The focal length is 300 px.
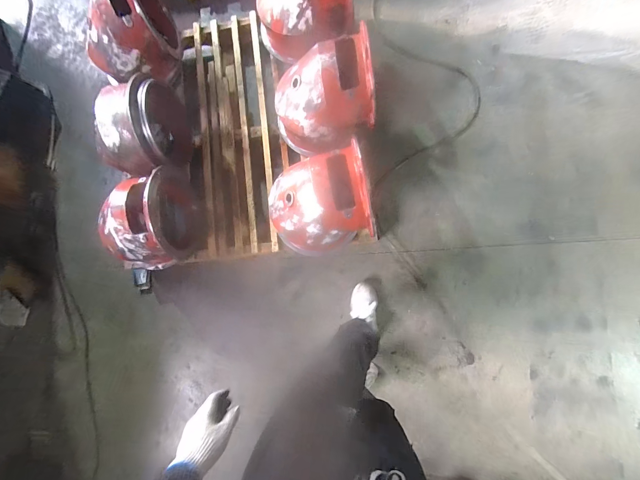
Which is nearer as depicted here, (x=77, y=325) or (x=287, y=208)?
(x=287, y=208)

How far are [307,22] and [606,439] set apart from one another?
1.90 meters

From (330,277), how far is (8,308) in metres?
1.63

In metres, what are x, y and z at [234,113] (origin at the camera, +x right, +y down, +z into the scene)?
(-0.379, -0.557, 1.324)

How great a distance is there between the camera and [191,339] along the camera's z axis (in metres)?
1.36

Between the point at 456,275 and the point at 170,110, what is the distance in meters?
1.47

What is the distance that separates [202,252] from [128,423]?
863 millimetres

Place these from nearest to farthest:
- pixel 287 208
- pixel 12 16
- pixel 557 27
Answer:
pixel 287 208 → pixel 557 27 → pixel 12 16

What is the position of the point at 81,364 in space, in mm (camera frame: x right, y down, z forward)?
(-1143, 595, 1434)

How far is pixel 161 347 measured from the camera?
54.70 inches

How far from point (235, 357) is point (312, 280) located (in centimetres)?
50.7

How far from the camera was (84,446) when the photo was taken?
4.451 ft

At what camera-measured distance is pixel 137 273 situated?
1401mm

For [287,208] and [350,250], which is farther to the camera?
[350,250]

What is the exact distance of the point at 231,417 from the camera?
53.8 cm

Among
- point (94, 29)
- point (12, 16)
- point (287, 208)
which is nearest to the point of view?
point (287, 208)

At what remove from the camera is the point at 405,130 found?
132.4cm

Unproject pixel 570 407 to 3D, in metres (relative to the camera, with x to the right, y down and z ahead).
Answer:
(0.962, 0.644, 1.155)

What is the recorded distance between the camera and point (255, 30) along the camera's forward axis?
1.32 m

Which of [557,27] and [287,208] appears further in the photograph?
[557,27]

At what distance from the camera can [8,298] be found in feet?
4.80

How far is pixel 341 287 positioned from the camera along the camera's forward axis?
49.41 inches

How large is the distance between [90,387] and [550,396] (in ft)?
6.51
